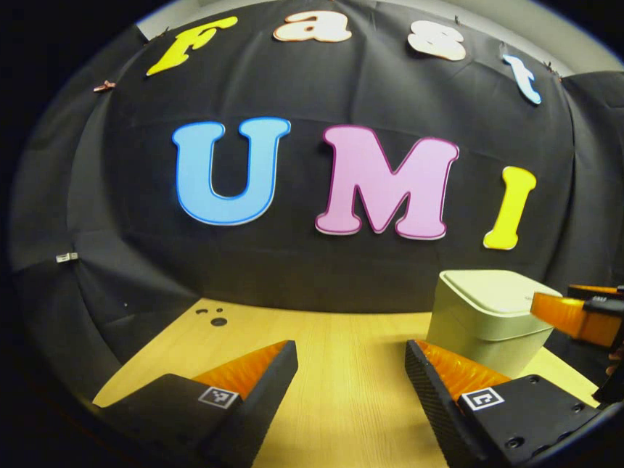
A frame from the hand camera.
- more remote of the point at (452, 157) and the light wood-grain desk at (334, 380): The point at (452, 157).
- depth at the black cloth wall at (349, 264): 63 centimeters.
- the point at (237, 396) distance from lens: 7 centimeters.
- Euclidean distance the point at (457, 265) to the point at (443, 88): 61 centimeters.
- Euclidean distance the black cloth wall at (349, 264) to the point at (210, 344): 47 centimeters.
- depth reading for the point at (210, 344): 53 centimeters.
